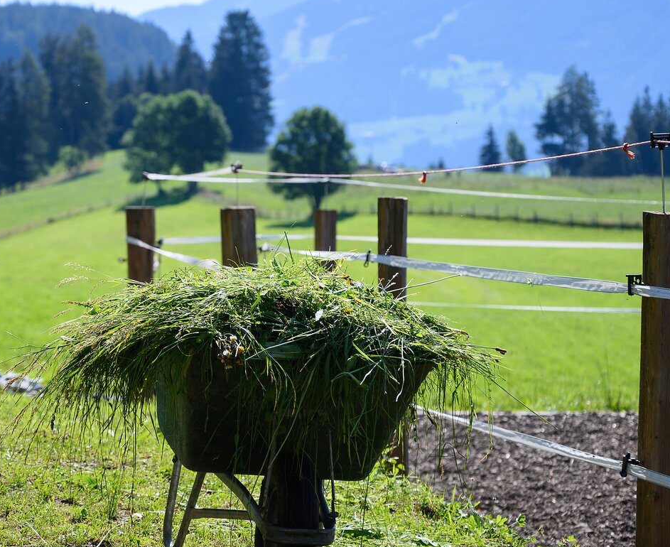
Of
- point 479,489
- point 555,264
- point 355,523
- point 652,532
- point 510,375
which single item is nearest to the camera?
point 652,532

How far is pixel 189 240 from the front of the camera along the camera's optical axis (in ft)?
28.7

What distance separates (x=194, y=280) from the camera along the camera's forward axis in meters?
3.21

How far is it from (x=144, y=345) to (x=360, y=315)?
2.51 feet

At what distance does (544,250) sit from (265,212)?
26.6 m

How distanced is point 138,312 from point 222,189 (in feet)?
243

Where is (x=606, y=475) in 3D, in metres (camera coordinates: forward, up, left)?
(5.29, -1.32, -1.77)

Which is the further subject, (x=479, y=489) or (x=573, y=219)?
(x=573, y=219)

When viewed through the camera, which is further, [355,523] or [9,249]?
[9,249]

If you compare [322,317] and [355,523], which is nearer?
[322,317]

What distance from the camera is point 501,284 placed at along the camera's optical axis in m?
34.1

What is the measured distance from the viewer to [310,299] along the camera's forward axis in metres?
2.95

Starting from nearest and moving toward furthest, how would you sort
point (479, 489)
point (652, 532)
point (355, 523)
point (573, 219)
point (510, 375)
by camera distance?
point (652, 532)
point (355, 523)
point (479, 489)
point (510, 375)
point (573, 219)

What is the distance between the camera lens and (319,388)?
271cm

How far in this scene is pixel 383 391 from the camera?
2.72 metres

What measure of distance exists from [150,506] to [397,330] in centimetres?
192

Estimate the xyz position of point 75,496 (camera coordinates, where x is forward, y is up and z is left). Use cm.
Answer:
(401, -110, 128)

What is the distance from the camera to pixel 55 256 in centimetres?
3678

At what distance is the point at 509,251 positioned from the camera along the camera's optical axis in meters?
41.9

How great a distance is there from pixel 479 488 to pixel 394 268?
1533 mm

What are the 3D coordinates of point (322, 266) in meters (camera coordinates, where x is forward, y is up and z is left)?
(3.39, 0.03, 0.05)

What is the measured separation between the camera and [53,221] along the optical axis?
63.6 m

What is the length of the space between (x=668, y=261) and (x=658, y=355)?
0.38 m
